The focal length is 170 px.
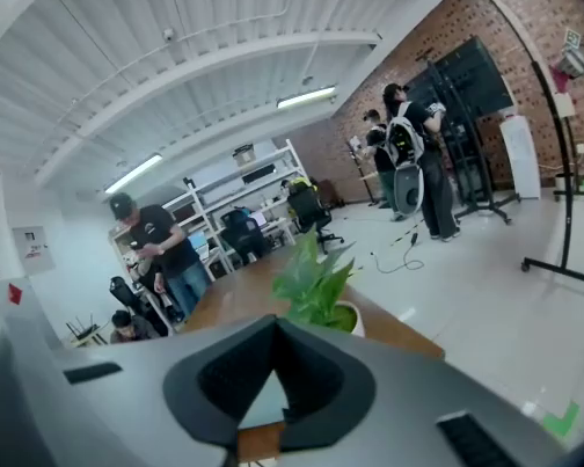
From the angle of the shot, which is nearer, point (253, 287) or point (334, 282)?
point (334, 282)

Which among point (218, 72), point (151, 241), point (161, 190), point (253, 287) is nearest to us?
point (253, 287)

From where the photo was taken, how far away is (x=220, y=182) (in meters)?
2.987

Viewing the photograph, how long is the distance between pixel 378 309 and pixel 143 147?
353.6 centimetres

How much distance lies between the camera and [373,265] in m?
1.751

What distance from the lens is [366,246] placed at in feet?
7.252

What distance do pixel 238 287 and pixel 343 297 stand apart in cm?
51.6

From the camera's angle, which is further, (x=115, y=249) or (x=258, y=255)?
(x=115, y=249)

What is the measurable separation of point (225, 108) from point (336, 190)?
410.7cm

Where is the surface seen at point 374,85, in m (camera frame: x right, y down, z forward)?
(1.566, -2.628, 2.406)

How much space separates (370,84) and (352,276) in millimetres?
3362

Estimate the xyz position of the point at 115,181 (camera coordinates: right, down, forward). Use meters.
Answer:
(-2.726, -0.782, 1.848)

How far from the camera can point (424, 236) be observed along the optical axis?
1730 millimetres

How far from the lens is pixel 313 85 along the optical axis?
2.881 meters

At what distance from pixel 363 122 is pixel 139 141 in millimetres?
4209

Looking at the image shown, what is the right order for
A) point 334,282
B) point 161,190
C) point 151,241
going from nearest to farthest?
point 334,282
point 151,241
point 161,190

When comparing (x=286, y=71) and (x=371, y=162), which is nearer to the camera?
(x=286, y=71)

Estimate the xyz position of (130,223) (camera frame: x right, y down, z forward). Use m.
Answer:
(-1.225, -0.064, 1.007)

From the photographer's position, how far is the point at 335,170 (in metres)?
5.025

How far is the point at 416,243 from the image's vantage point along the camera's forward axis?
169.9cm

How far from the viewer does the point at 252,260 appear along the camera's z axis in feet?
6.129

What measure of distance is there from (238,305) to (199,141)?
326.2 centimetres

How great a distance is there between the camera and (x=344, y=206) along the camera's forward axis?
5019 mm
